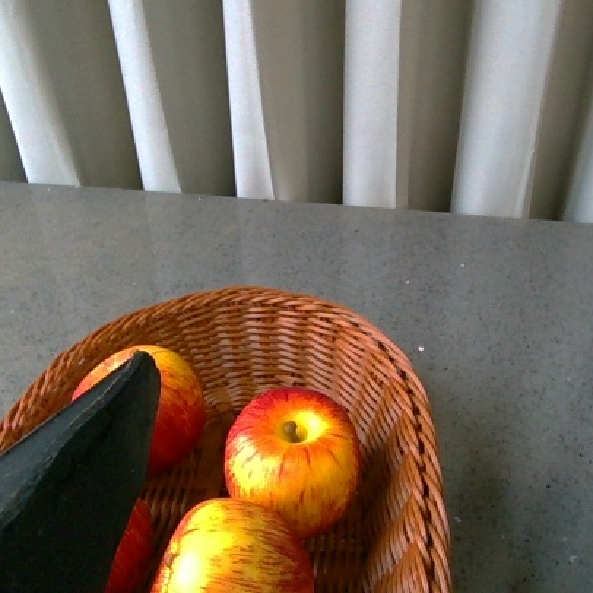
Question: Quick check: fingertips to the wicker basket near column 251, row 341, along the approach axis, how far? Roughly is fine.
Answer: 10 inches

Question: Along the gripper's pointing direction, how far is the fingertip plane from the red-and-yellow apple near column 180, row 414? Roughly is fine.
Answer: 6 inches

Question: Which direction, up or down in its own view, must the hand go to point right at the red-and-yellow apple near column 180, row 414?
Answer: Down

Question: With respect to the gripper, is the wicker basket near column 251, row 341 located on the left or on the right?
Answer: Left

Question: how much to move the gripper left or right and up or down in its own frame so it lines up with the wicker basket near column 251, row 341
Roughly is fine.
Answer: Left 3 inches, down 8 inches

